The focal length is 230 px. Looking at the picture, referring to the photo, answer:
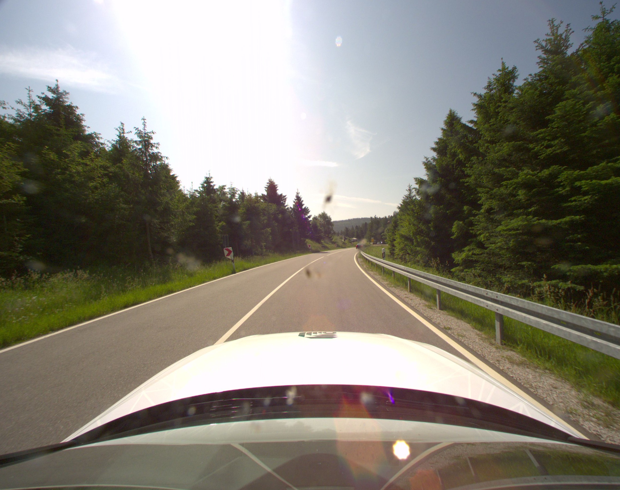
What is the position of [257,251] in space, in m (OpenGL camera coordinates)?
(-8.02, -1.16, -32.95)

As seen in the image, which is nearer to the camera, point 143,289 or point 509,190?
point 143,289

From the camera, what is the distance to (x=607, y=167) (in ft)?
21.2

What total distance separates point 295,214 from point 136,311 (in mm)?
42393

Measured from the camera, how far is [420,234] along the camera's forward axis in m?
18.9

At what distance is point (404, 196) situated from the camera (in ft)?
106

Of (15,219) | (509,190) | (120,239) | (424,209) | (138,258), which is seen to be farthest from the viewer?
(424,209)

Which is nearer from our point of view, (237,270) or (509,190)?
(509,190)

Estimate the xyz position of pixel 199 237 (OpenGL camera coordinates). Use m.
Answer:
(-10.79, 0.55, -21.75)

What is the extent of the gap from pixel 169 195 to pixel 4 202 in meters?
6.85

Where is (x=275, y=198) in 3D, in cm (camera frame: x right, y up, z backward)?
(-769, 873, -4591)

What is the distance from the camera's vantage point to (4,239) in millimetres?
8735

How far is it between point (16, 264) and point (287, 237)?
3743 cm

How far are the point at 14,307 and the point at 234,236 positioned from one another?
20595mm

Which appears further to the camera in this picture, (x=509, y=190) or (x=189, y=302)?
(x=509, y=190)

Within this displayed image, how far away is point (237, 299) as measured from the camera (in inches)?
261

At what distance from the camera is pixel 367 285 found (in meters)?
8.65

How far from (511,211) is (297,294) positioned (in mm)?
8764

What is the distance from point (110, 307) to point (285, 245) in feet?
112

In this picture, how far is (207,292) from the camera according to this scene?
26.3 ft

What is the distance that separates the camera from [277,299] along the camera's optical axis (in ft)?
21.1

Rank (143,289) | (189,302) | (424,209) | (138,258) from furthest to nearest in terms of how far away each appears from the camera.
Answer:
1. (424,209)
2. (138,258)
3. (143,289)
4. (189,302)

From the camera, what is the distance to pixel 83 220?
38.4 ft
